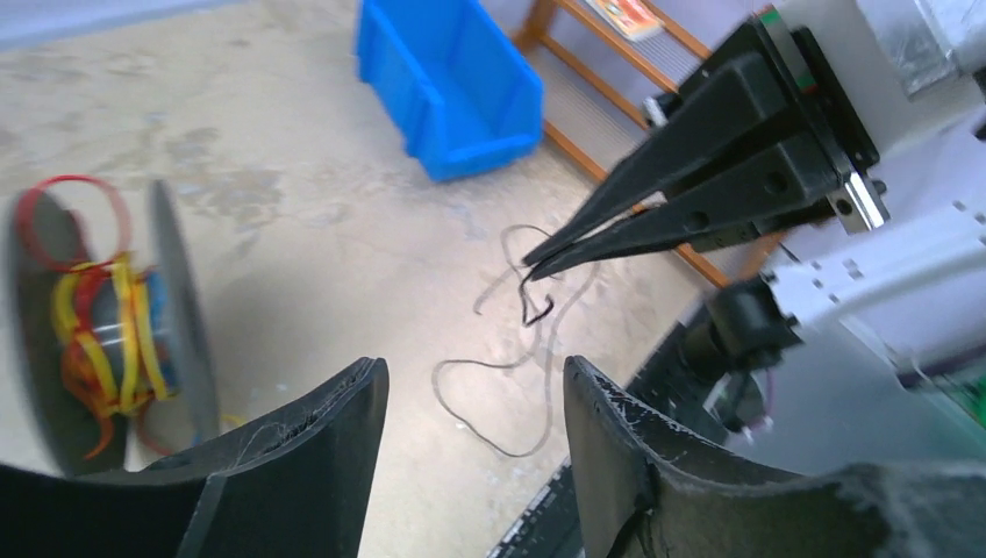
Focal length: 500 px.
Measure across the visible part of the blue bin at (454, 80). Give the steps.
Actual span ≈ 17.5 cm
Edge pixels: (388, 113), (507, 38)
Span in pixels = √((507 - 388)² + (113 - 38)²) = 141 px
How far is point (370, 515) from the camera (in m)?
0.416
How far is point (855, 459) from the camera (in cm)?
60.4
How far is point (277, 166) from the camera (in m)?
0.554
